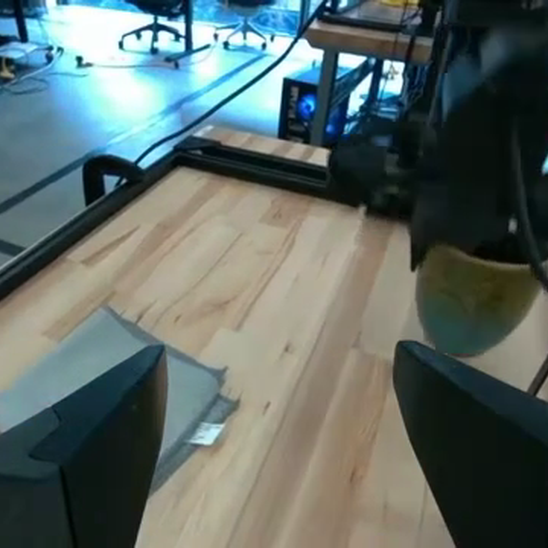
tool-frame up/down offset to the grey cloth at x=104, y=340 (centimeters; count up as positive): -16
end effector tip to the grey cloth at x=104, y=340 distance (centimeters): 38
